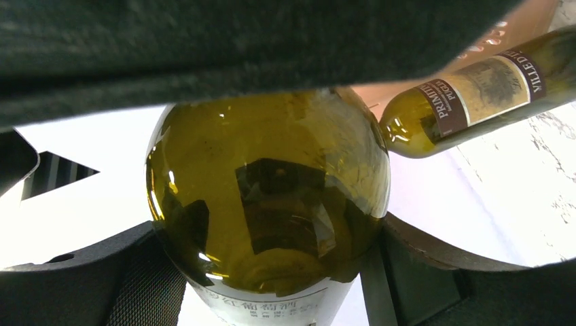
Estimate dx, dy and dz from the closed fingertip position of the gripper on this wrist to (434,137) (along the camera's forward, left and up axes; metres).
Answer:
(0.135, -0.147, 0.047)

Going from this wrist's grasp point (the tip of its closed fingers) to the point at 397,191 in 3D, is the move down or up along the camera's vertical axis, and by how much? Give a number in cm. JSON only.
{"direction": "down", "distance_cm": 3.8}

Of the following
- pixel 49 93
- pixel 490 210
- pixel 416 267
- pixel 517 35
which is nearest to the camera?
pixel 49 93

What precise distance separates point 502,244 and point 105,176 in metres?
1.038

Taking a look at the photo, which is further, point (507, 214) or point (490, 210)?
point (490, 210)

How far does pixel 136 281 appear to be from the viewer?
3.17 inches

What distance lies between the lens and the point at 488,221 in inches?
23.35

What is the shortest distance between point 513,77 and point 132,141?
0.866 meters

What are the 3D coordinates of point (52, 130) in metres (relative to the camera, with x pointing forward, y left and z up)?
(0.701, 0.574, 0.088)

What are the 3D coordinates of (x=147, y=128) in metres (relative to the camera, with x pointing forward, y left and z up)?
(0.809, 0.397, 0.107)

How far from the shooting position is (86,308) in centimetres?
6.0

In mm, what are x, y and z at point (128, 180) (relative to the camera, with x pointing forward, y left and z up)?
(863, 480, -43)

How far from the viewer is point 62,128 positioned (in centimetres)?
70.9

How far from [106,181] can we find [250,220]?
97.6 cm

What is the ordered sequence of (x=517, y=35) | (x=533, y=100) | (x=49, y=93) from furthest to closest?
(x=517, y=35) → (x=533, y=100) → (x=49, y=93)

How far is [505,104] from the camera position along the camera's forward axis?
26.9 centimetres

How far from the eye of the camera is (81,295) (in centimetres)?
5.9

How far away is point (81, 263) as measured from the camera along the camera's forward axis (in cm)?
6.9

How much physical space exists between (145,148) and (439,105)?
82.8 centimetres

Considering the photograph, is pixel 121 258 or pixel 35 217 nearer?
pixel 121 258

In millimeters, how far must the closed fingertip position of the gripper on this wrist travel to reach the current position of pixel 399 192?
574

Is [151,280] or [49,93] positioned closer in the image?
[49,93]

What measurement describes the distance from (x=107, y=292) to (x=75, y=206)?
1002mm

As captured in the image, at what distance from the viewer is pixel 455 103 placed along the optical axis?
27.1cm

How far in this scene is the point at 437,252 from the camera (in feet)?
0.261

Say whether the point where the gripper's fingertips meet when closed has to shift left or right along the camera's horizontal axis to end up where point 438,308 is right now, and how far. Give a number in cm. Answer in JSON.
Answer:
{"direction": "right", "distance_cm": 4.0}

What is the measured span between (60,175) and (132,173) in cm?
143.1
